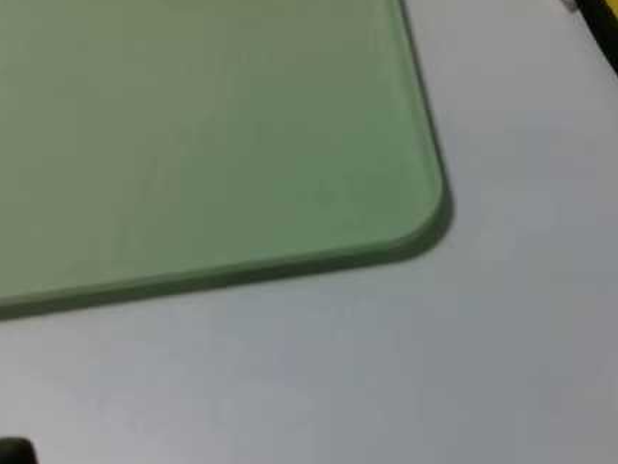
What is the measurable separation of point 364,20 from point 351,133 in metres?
0.07

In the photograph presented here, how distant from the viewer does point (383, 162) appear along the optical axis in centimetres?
39.6

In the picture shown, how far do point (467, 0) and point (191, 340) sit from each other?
0.23m

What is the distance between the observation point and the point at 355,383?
342 mm

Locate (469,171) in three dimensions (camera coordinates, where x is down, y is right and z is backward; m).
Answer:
(-0.028, 0.073, -0.397)

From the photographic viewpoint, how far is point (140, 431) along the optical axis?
0.34 meters

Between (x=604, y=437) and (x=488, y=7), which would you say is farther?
(x=488, y=7)

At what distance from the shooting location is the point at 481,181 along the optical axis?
1.292 ft

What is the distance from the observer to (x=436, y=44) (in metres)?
0.44

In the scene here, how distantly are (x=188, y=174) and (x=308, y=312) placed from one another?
88 millimetres

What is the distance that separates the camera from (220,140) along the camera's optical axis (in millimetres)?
409

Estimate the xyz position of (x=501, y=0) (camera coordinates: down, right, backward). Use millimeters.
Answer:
(-118, 98, -450)

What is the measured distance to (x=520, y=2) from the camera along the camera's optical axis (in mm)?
449

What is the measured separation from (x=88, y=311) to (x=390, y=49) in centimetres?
19.0

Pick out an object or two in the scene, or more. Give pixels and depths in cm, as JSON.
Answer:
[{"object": "tray", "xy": [176, 99], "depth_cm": 42.6}]

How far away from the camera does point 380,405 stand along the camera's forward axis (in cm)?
33.6
